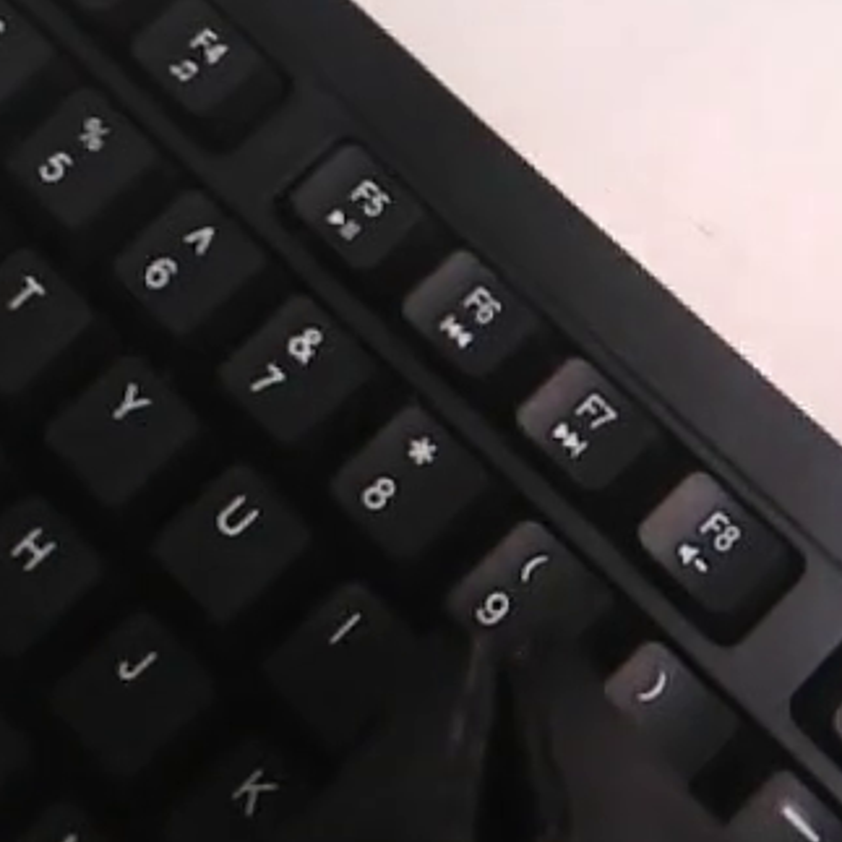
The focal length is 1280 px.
Q: Compute the left/right, up/down and forward/back components of the move to the keyboard at (129, 366), in the hand frame. Give it in inches. A rough figure will do.
A: left 2 / up 1 / forward 2
